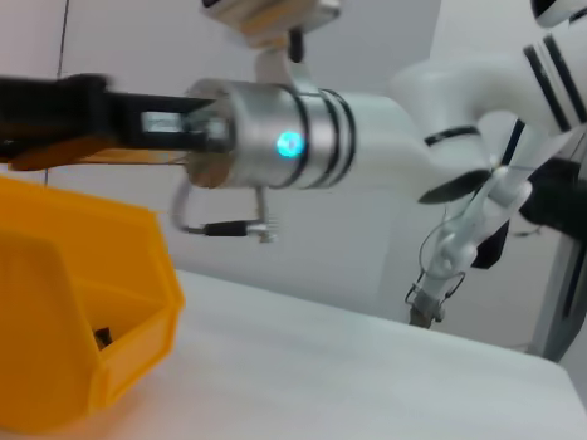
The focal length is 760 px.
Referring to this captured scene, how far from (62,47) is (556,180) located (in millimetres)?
1420

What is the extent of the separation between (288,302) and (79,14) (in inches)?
15.72

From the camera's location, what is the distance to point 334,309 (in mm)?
800

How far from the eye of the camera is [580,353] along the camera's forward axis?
1.94 metres

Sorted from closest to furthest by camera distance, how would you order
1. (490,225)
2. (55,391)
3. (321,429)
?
(55,391) → (321,429) → (490,225)

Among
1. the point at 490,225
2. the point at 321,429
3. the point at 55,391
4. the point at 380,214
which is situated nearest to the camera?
the point at 55,391

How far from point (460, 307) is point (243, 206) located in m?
1.88

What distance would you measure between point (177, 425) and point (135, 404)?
36 millimetres

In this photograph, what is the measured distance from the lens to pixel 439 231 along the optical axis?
6.692 feet

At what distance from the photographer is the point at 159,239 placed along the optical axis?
52.9cm

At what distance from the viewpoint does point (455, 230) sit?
193.2cm

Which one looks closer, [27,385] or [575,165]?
[27,385]

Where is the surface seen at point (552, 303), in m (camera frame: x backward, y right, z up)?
(-2.031, 0.671, -0.218)

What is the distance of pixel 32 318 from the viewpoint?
40.7cm

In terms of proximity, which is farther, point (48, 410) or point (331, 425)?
point (331, 425)

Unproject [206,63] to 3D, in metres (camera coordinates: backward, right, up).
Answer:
(-0.839, -0.095, 0.171)

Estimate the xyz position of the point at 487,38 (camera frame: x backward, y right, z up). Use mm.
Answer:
(-2399, 589, 555)

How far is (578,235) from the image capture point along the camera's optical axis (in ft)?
6.40

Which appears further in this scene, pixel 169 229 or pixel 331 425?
pixel 169 229

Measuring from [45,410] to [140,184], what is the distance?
0.47 metres

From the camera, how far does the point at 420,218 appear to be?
7.943 ft

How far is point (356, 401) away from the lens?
577mm

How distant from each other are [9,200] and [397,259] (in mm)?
1992
